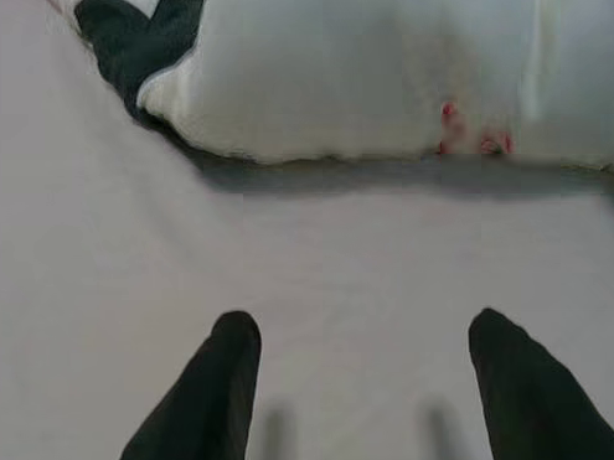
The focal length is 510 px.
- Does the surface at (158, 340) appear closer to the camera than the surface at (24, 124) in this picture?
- Yes.
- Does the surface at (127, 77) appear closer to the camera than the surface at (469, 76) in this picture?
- No.
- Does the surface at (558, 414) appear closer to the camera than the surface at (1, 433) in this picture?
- Yes.
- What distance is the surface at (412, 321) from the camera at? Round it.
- Close to 8 in.
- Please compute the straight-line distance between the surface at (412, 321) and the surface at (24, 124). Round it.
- Somewhere around 12 in.
